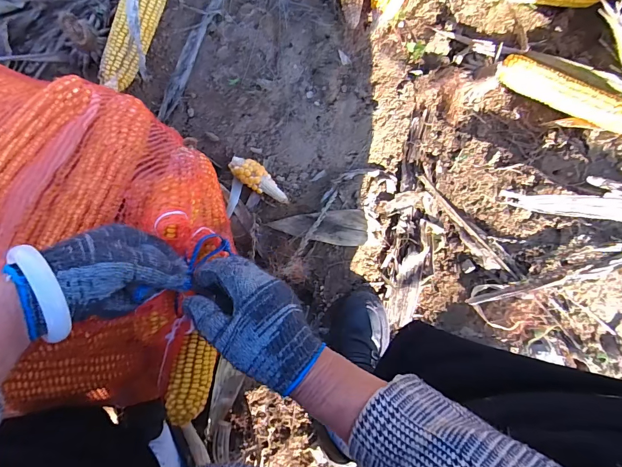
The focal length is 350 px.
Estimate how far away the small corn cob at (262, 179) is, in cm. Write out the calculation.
Endpoints: (229, 162), (289, 201)
True span ≈ 10.8 cm
Span in pixels = √((289 - 229)² + (201 - 162)²) = 72 px
Depth = focal length × true span / span in pixels = 350 × 10.8 / 72 = 52.5 cm
